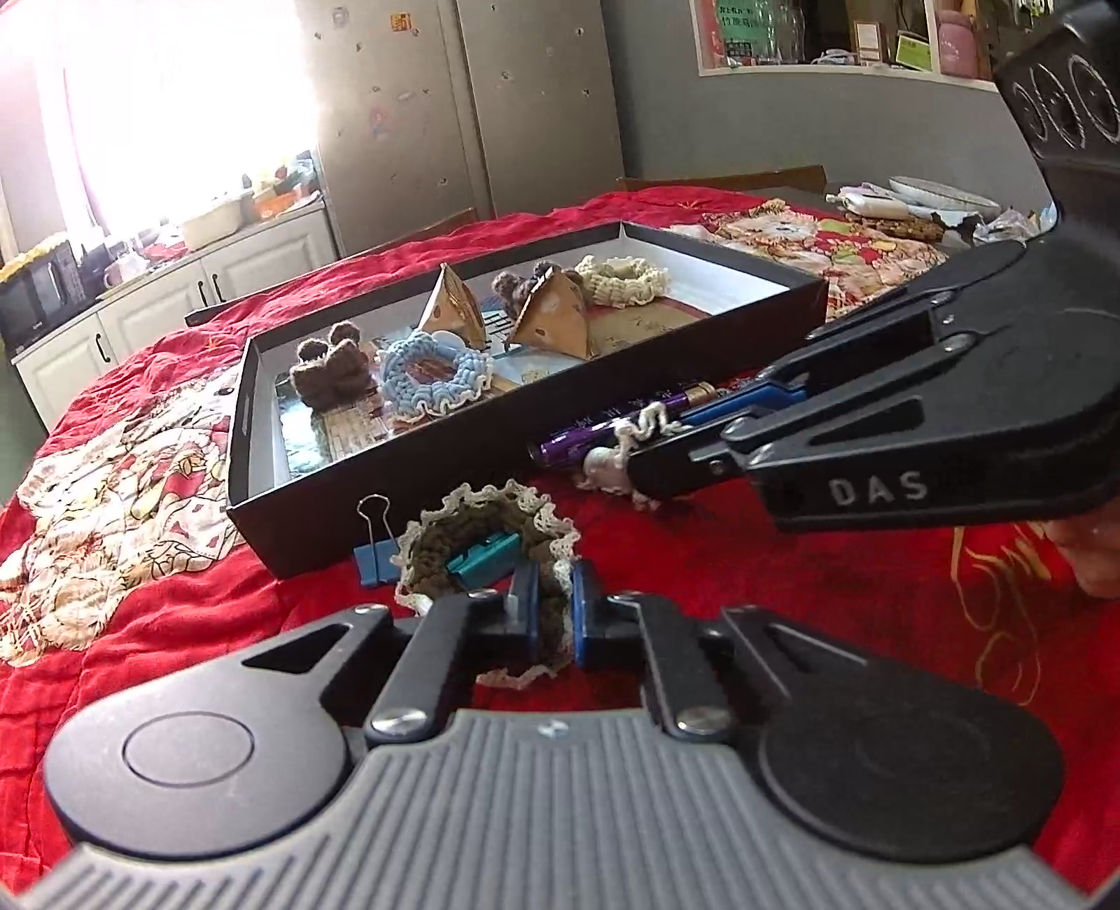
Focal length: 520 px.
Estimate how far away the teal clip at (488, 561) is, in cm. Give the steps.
Real size ≈ 2.5 cm
Endpoints: (458, 580), (520, 542)
Size in pixels = √((520 - 458)² + (580 - 542)²) = 73 px
Distance from the camera = focal length · real size / size in pixels = 520 · 2.5 / 73 = 17.8 cm
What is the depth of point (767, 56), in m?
0.959
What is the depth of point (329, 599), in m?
0.178
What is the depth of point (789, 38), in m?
0.914
